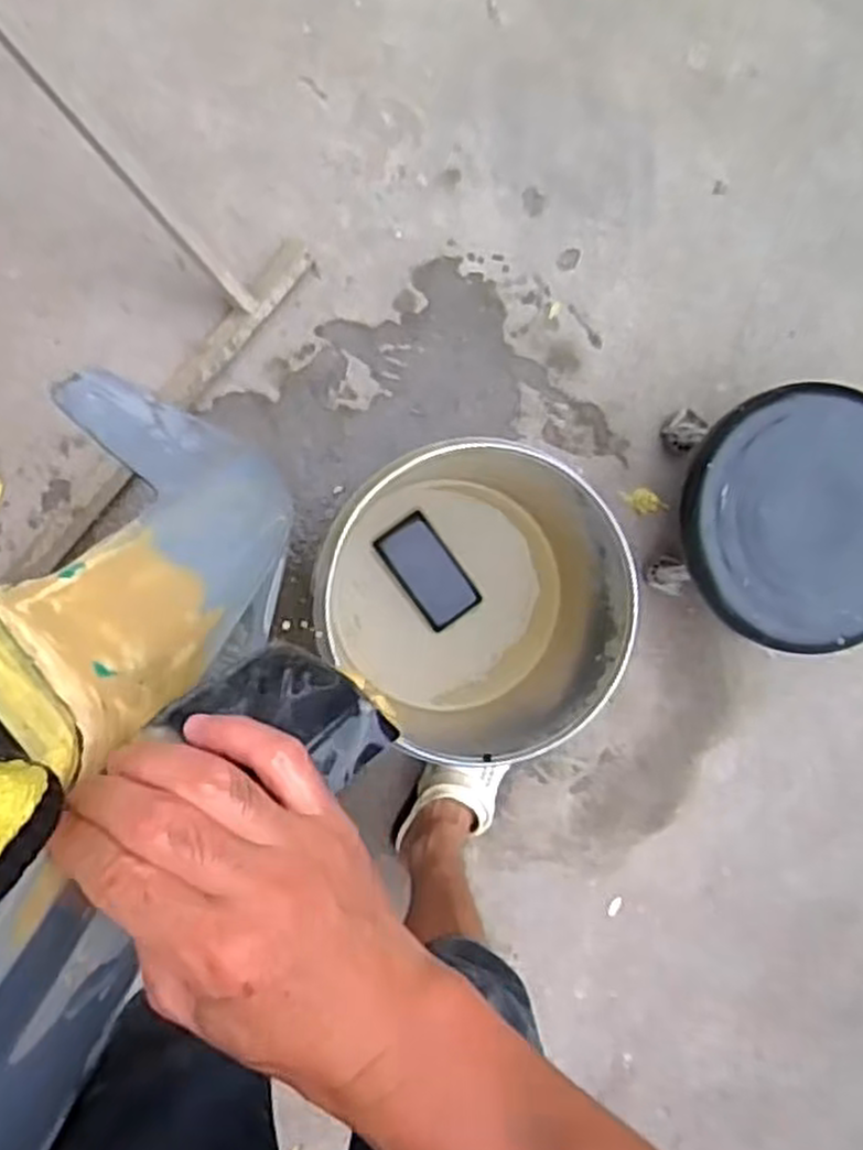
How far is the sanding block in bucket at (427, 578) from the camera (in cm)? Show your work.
Edges: (393, 525), (461, 618)
Actual size ≈ 13.4 cm
Size in the image = √((461 − 393)² + (618 − 525)²) = 115 px
Focal length ≈ 880 px
Distance = focal length × actual size ÷ size in the image = 880 × 13.4 ÷ 115 = 102.5 cm
